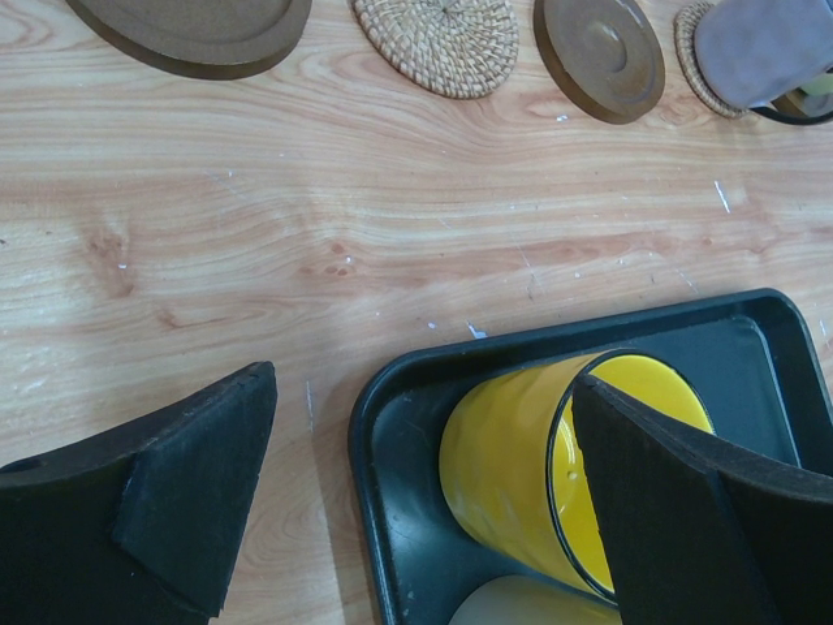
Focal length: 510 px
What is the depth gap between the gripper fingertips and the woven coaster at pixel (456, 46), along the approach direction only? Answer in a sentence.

In the gripper's forward direction, the gap from the tips to the woven coaster at pixel (456, 46) measures 22cm.

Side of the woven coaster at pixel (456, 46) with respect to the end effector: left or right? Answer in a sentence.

Measured against the claw, the woven coaster at pixel (456, 46) lies right.

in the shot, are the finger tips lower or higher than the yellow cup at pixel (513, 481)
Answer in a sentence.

The finger tips are higher in the shot.

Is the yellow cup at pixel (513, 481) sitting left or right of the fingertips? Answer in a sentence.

From the hand's current position, the yellow cup at pixel (513, 481) is to the right.

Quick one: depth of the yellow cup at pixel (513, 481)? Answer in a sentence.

Along the camera's viewing axis, the yellow cup at pixel (513, 481) is 18cm out.

